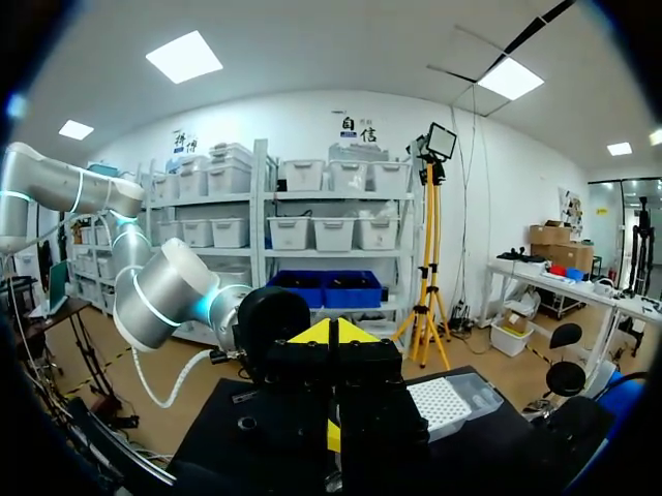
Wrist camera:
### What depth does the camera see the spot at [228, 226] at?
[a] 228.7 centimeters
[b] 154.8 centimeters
b

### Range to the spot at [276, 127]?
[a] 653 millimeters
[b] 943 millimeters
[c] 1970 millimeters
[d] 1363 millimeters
c

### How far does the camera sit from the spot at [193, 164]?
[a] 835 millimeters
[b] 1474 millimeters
b

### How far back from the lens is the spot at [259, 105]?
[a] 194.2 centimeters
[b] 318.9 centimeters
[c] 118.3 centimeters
a

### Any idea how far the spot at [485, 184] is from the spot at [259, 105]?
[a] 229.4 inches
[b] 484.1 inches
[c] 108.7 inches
c

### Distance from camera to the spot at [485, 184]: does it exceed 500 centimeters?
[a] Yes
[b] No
b

